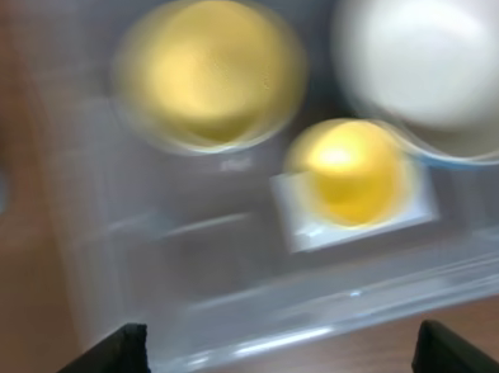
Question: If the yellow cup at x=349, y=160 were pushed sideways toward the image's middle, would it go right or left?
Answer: Left.

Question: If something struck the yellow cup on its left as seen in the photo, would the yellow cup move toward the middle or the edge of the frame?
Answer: The edge.

